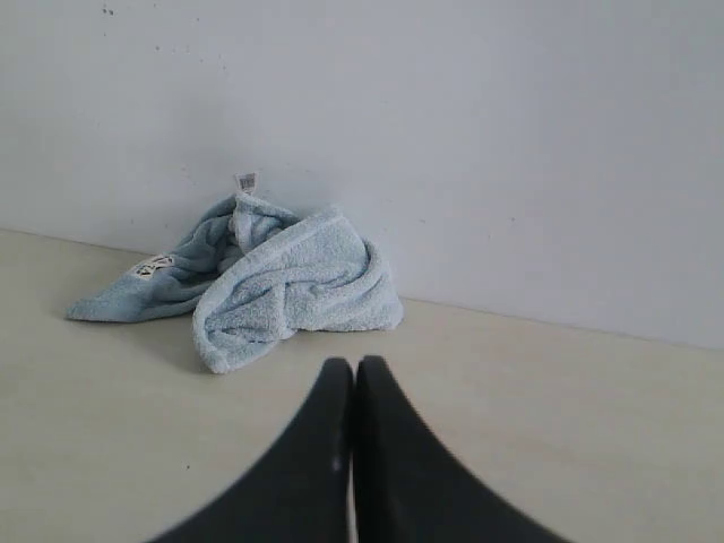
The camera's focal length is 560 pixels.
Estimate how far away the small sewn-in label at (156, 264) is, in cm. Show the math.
True size ≈ 4.5 cm
Opposite edges: (135, 275), (172, 257)
Apparent size = √((172 - 135)² + (275 - 257)²) = 41 px
Distance from the camera = focal length · true size / apparent size = 560 · 4.5 / 41 = 61.5 cm
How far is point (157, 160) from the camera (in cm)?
72.0
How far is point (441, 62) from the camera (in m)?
0.595
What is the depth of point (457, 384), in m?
0.536
